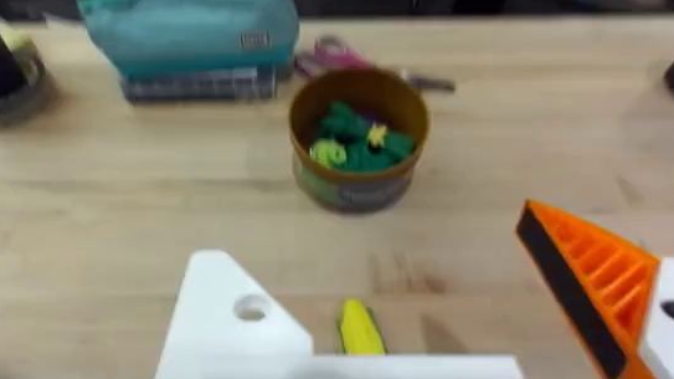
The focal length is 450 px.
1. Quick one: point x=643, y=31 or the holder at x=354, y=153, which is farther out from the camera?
It's point x=643, y=31.
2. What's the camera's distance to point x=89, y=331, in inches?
16.5 in.
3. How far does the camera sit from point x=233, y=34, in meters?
The depth is 0.521 m.
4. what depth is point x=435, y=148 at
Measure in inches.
Around 21.5 in.
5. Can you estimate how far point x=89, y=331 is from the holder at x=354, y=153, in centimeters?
roughly 31.1 cm
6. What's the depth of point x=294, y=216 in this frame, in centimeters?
49.0 cm or so.
